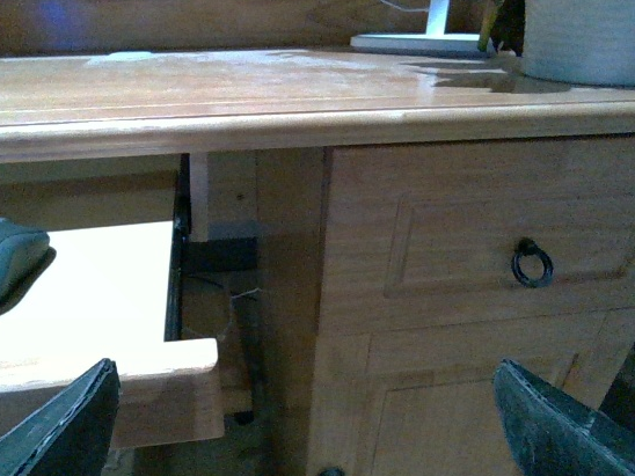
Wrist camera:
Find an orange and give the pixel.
There isn't an orange in this view.

